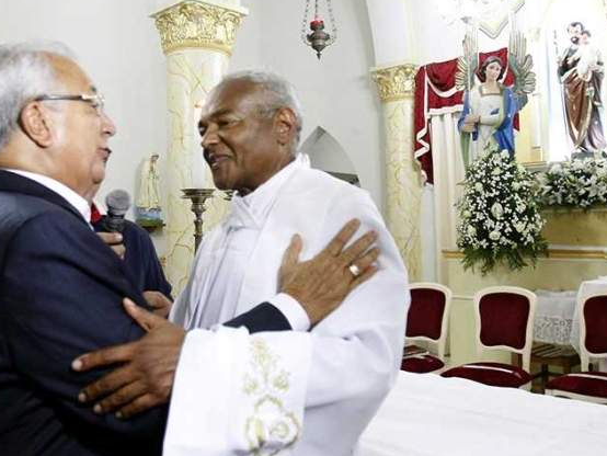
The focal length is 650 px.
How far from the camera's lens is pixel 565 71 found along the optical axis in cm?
749

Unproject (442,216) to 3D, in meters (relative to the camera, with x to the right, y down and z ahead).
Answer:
(1.92, -0.16, 8.90)

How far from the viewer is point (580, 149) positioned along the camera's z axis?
7357mm

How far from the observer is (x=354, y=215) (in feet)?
5.07

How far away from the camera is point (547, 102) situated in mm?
7695

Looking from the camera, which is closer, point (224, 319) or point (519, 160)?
point (224, 319)

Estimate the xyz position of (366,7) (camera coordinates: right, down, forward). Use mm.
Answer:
(1011, -3548, 10204)

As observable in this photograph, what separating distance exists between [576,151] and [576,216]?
0.83 meters

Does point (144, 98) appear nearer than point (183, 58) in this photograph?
No

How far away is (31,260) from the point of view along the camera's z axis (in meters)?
1.11

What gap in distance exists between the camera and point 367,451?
2.04 metres

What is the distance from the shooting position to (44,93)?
1268 millimetres

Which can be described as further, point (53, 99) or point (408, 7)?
point (408, 7)

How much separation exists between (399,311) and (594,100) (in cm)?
684

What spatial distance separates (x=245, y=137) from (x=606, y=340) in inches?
141

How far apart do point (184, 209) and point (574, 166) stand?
4.12 meters

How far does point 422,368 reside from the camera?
4928 millimetres

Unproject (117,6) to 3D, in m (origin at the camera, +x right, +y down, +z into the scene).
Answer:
(-2.80, -3.35, 9.70)

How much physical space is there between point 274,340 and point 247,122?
769mm

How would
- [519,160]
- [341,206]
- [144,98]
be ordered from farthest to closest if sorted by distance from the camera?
[144,98] > [519,160] > [341,206]

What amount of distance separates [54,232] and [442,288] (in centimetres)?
454

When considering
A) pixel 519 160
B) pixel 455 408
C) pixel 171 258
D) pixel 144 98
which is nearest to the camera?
pixel 455 408

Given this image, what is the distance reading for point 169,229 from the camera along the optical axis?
6.58 meters
